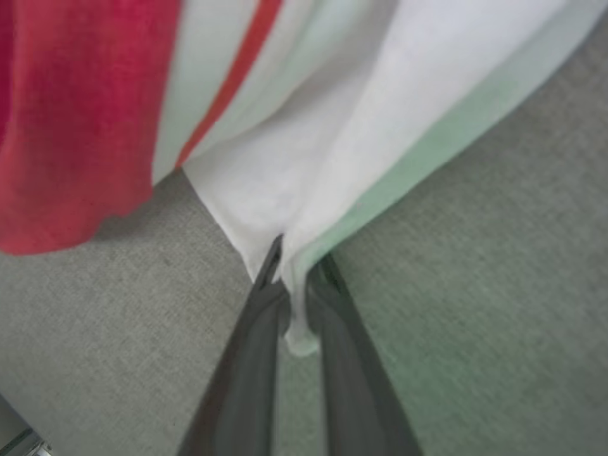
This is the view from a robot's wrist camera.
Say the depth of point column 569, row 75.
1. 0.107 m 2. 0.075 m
2

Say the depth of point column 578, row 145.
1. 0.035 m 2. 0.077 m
2

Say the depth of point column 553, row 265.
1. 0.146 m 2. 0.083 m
2

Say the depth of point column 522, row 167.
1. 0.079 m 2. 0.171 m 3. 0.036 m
1

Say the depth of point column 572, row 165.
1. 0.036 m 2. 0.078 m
2

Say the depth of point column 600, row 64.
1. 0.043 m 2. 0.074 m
2

